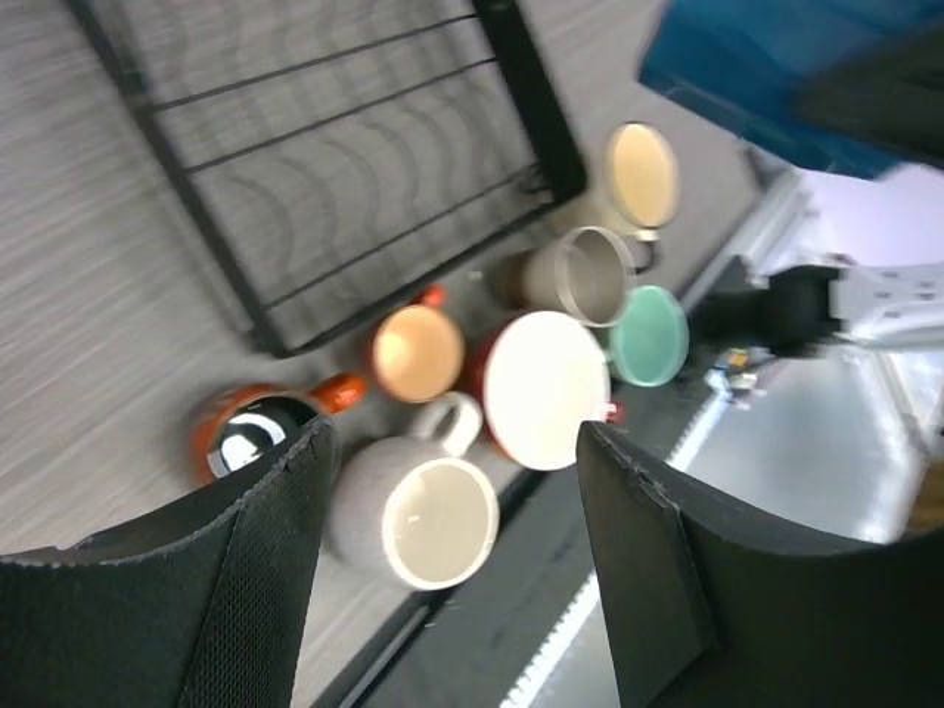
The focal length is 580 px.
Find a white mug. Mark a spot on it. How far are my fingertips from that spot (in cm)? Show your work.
Where the fingertips would meet: pixel (460, 428), depth ≈ 14.9 cm
White mug: pixel (415, 509), depth ≈ 42.1 cm
Forward = object depth - fingertip depth = 42.1 - 14.9 = 27.2 cm
Right of the fingertips ≈ -3.9 cm
Down from the fingertips ≈ 9.2 cm
Straight-line distance = √(forward² + right² + down²) = √(27.2² + (-3.9)² + 9.2²) = 29.0 cm
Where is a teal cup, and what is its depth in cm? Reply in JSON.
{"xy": [646, 342], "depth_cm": 54.4}
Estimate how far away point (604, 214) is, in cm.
46.7
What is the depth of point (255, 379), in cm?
37.2
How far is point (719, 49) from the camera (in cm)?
21.4
